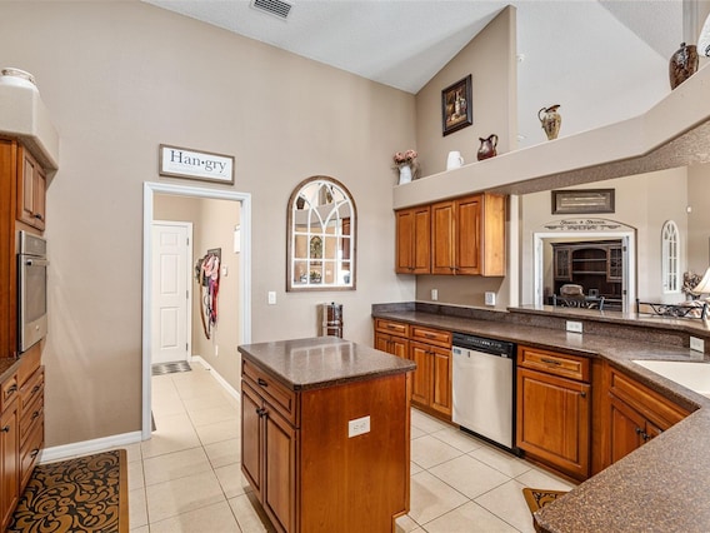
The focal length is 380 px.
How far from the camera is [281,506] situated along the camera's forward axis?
1.89m

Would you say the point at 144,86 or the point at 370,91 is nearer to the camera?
the point at 144,86

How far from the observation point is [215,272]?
512 centimetres

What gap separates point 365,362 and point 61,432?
8.56 ft

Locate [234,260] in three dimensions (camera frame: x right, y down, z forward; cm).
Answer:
(-137, -6, 441)

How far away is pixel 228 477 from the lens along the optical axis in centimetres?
270

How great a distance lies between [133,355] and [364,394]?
7.72ft

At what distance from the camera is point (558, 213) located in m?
6.50

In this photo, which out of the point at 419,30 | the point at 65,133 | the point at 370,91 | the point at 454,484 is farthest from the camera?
the point at 370,91

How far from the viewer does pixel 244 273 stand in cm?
377

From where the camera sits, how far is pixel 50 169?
9.74 feet

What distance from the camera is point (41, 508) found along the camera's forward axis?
7.66ft

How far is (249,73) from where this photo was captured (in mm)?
3788

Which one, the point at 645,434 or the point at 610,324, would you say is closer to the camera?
the point at 645,434

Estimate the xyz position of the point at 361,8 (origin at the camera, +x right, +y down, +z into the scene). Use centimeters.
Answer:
(7, -232, 342)

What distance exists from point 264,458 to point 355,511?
0.56m

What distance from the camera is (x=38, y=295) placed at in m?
2.64

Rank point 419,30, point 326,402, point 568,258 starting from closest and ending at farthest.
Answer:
1. point 326,402
2. point 419,30
3. point 568,258

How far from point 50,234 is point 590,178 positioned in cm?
422

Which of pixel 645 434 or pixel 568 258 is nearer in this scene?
pixel 645 434

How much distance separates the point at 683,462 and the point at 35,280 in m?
3.41

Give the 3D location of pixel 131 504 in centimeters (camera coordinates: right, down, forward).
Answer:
(-136, 146, 239)

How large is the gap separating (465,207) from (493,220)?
12.1 inches
